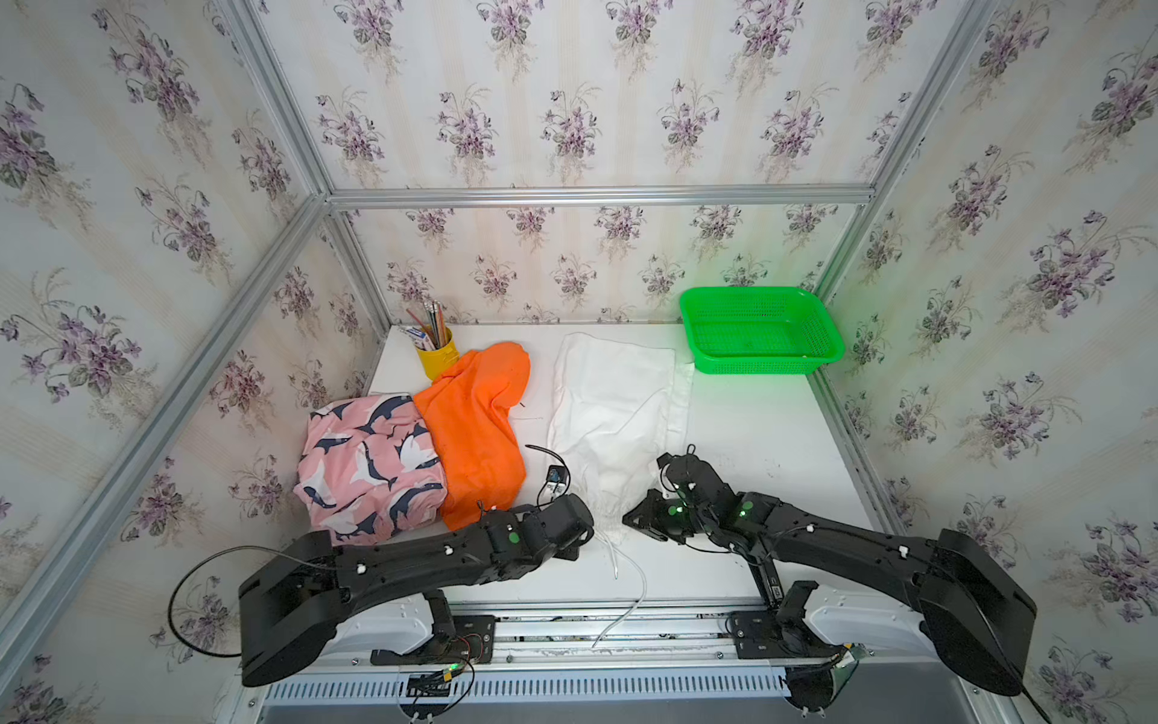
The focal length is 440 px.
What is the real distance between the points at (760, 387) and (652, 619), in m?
0.592
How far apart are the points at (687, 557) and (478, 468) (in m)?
0.451
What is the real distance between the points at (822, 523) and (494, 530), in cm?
41.8
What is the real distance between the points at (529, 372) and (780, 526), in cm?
65.8
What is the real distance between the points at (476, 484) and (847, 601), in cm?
65.7
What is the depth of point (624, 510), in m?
0.856
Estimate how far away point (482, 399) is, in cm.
100.2
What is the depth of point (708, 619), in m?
0.780
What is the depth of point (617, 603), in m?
0.802
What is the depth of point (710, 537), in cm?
63.3
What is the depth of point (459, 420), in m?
0.983
